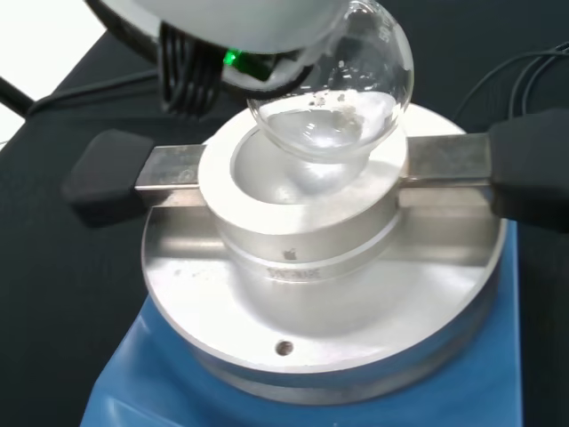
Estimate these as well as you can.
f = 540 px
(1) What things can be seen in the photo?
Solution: A clear round glass vessel, a round silver metal holder with two black-ended handles, a blue base, some dark cables and part of a white device with a green light.
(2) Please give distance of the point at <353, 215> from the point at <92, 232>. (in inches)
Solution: 9.5 inches
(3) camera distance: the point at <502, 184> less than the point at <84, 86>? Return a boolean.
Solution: True
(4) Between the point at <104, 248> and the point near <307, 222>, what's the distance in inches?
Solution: 8.4 inches
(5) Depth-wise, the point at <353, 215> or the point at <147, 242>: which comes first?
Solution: The point at <353, 215>
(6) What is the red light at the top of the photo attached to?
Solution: The light is green, not red; it's on the white device.
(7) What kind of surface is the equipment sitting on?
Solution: It is sitting on a black, flat surface that looks like a tabletop.
